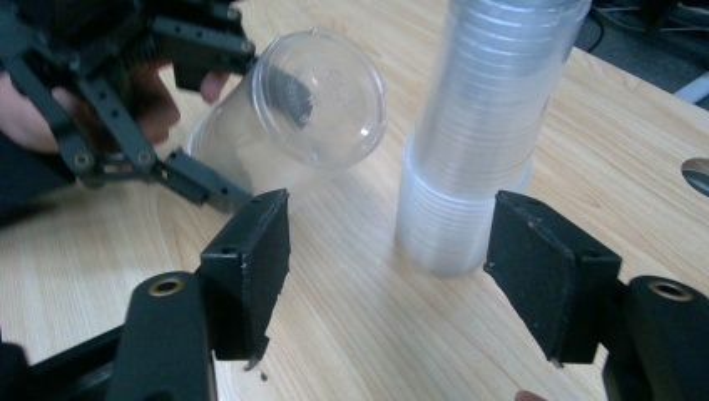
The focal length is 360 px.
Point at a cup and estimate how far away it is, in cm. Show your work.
Location: (296, 124)
Endpoints: (247, 76), (345, 168)
Span in pixels = √((345 - 247)² + (168 - 76)²) = 134 px
True span ≈ 4.5 cm
Distance from the camera = focal length · true span / span in pixels = 360 · 4.5 / 134 = 12.1 cm
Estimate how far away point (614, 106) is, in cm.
36.6
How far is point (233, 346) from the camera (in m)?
0.073
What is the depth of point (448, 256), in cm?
23.4
